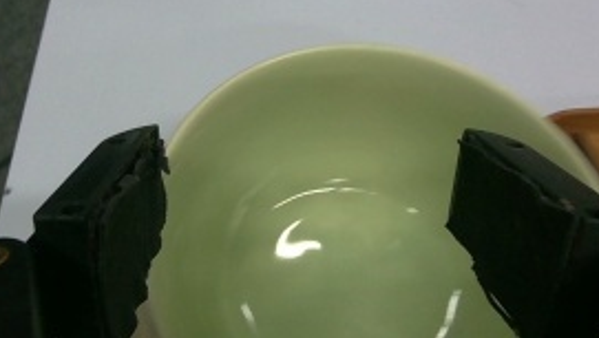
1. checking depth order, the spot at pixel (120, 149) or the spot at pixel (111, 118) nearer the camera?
The spot at pixel (120, 149).
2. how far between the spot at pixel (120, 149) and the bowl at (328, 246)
11.0cm.
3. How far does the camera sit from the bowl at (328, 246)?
18.2cm.
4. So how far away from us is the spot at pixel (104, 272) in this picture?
6.9cm.
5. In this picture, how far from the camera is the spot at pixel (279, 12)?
25.1cm.
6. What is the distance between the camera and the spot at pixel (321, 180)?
17.8cm.
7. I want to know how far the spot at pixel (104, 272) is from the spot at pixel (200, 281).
8.1cm.
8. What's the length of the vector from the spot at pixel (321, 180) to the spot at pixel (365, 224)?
2.5cm.
